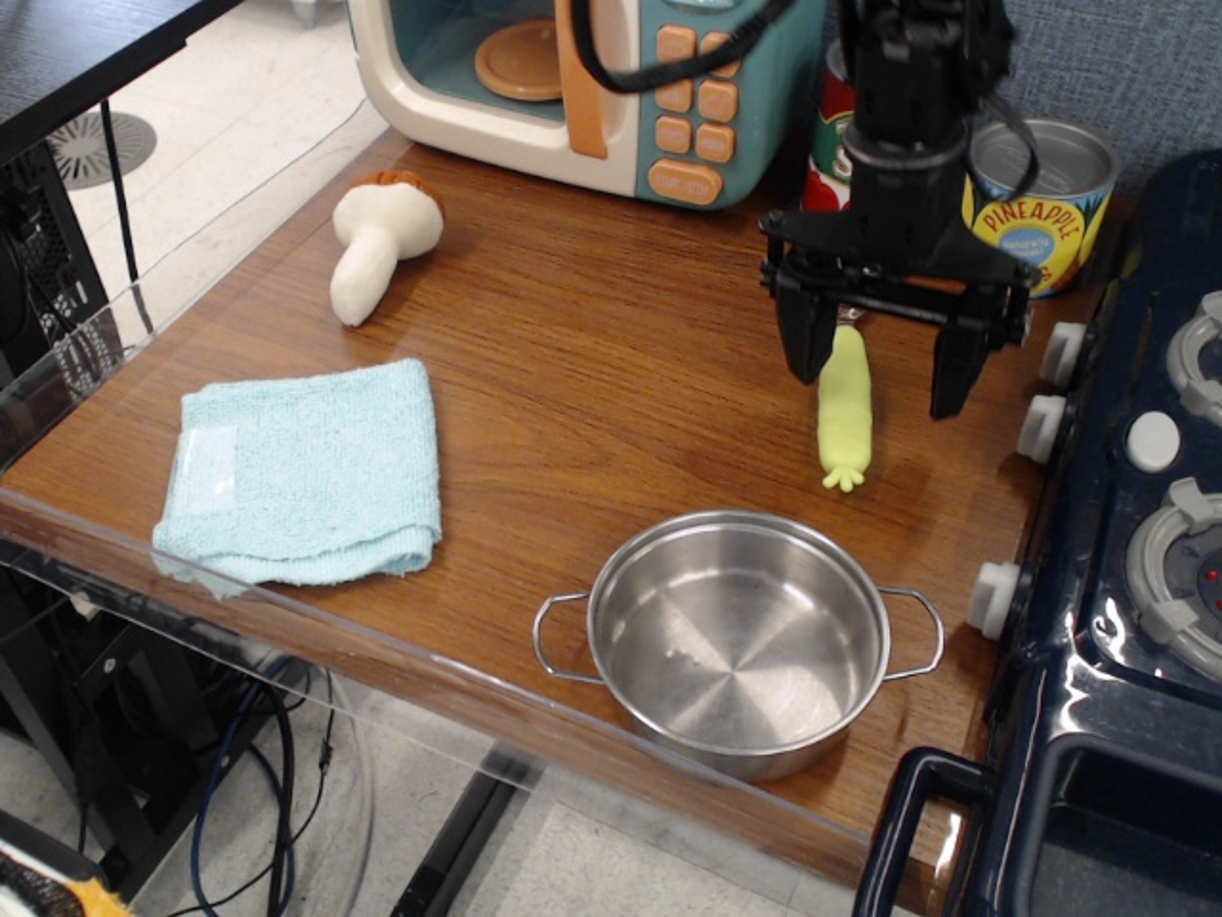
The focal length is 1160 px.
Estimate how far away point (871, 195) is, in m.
0.40
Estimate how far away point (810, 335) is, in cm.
45.1
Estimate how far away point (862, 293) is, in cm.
43.3
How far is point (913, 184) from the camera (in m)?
0.39
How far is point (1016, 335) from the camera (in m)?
0.41
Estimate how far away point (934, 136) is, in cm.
37.1
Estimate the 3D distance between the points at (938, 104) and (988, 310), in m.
0.08
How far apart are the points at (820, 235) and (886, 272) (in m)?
0.03
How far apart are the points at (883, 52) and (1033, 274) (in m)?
0.10
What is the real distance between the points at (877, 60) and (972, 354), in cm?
11.1
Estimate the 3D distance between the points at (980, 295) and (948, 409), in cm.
4.8
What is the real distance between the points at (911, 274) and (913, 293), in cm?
1.9
